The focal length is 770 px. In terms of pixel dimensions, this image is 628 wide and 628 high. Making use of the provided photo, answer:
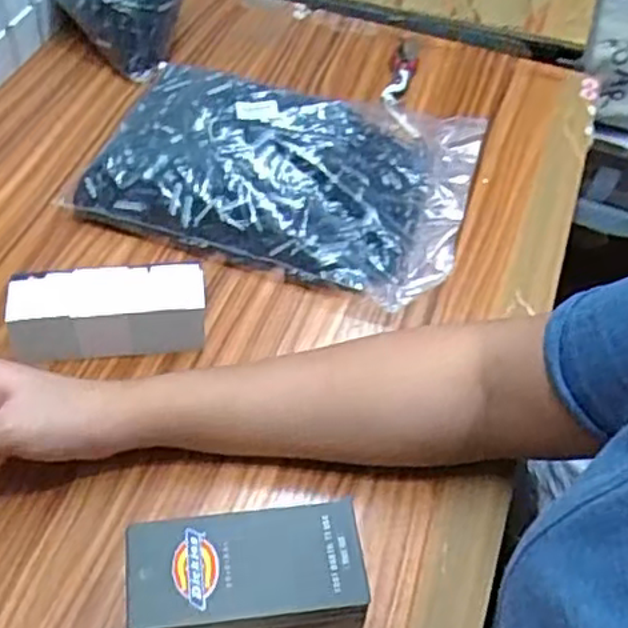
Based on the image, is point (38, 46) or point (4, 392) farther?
point (38, 46)

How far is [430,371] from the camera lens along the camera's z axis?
0.434 meters

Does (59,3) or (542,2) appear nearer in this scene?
(59,3)

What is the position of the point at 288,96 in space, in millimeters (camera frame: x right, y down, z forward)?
(-20, -169, 593)

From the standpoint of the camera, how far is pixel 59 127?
25.28 inches

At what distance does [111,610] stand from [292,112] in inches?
14.40

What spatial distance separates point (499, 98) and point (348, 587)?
509 mm

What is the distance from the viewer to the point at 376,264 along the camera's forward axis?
1.809ft

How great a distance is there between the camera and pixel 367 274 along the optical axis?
54.6cm

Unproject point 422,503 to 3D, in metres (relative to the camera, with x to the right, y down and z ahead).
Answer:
(0.062, 0.110, 0.461)

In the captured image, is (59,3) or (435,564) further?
(59,3)

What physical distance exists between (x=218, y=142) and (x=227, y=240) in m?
0.076

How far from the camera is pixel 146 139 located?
569 millimetres

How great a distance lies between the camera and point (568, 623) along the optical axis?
263 millimetres

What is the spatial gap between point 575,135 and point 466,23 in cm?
17.4

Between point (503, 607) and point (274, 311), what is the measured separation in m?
0.279

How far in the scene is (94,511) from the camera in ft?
1.444

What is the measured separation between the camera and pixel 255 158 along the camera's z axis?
56.6 centimetres

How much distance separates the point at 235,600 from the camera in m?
0.352

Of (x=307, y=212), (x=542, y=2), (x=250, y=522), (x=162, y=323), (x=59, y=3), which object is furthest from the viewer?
(x=542, y=2)

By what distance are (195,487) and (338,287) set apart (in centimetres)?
17.2

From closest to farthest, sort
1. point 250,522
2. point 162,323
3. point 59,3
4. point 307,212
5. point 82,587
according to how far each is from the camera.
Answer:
point 250,522
point 82,587
point 162,323
point 307,212
point 59,3

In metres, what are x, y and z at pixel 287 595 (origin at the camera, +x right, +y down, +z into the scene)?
(-0.013, 0.127, 0.356)
